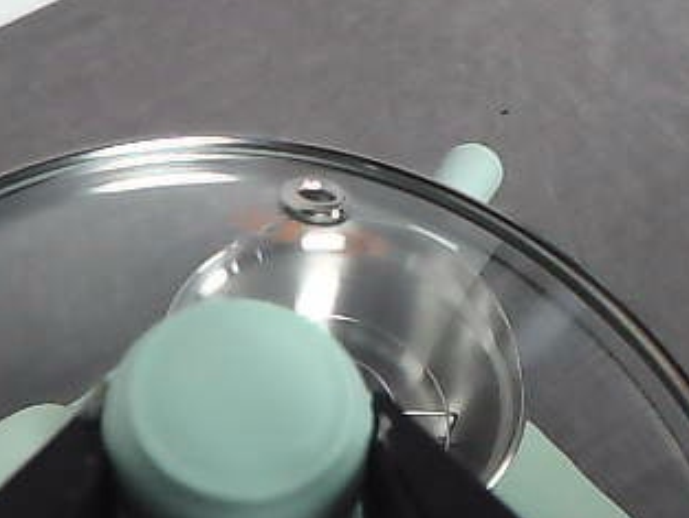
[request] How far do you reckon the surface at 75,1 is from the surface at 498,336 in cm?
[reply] 63.4 cm
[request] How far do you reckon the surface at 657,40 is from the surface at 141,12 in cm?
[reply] 39.0 cm
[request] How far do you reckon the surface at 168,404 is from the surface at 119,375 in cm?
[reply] 0.7 cm
